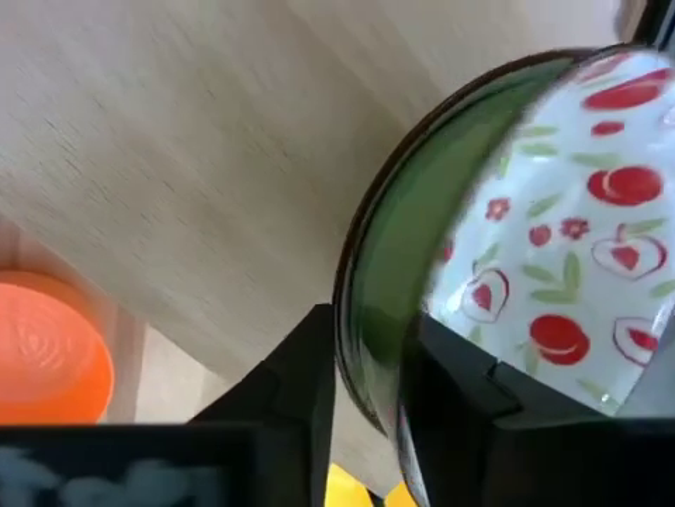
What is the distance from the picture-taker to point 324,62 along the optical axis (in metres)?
0.143

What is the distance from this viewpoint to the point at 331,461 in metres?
0.204

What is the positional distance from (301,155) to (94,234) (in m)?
0.069

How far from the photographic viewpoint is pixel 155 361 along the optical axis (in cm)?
32.1

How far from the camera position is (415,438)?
90 mm

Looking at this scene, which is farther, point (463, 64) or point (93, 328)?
point (93, 328)

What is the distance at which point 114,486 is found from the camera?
36 mm

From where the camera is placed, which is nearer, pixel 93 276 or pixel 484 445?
pixel 484 445

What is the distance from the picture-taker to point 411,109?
0.156m

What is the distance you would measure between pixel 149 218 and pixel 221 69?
0.051 m

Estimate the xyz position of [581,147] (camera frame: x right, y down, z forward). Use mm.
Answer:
(64, -28, 121)

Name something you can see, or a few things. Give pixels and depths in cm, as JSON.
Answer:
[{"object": "patterned bowl", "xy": [543, 240], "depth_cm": 14.1}]

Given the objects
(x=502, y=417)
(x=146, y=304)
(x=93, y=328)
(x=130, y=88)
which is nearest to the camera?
(x=502, y=417)

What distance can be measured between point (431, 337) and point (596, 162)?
78mm

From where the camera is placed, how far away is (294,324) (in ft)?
0.569

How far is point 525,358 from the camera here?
5.63 inches

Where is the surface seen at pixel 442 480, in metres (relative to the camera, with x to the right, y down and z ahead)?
(0.018, 0.038, 0.077)

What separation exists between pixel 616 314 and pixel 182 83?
0.491ft
